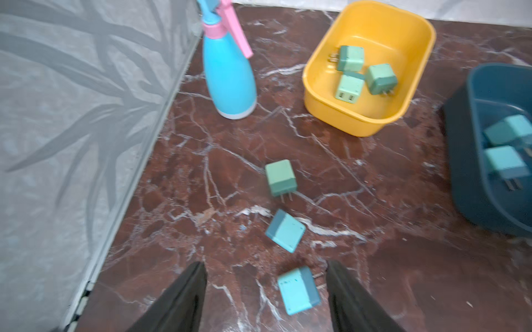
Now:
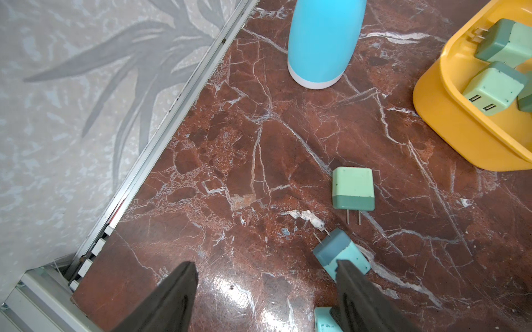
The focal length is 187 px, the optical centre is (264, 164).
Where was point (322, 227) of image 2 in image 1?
[268, 214]
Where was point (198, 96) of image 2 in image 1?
[153, 148]
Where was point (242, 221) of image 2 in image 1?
[207, 232]
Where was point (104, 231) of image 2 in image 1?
[86, 289]
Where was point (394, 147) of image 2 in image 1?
[303, 141]
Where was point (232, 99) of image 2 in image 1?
[180, 143]
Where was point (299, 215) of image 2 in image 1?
[250, 211]
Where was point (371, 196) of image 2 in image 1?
[292, 177]
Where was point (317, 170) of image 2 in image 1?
[255, 174]
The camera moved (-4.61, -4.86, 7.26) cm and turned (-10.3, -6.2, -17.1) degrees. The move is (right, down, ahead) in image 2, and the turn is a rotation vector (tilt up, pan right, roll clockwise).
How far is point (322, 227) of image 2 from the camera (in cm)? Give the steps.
Match in image 1: (268, 214)
Lens distortion: small
Without the rotation = (268, 214) rotated by (10.3, 6.2, 17.1) degrees = (278, 182)
Disparity in y = 182 - 227 = -45 px
Pixels from centre = 182 - 164 = 18 px
Depth = (focal length * move down - pixels from centre * move ahead) / disparity = (187 * (-4.86) - 18 * 7.26) / (-45) = (-908.82 - 130.68) / (-45) = -1039.5 / (-45) = 23.1 cm
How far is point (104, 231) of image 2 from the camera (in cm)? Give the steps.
Match in image 1: (86, 289)
Lens distortion: small, but non-square pixels can throw off triangulation
Depth: about 27.3 cm
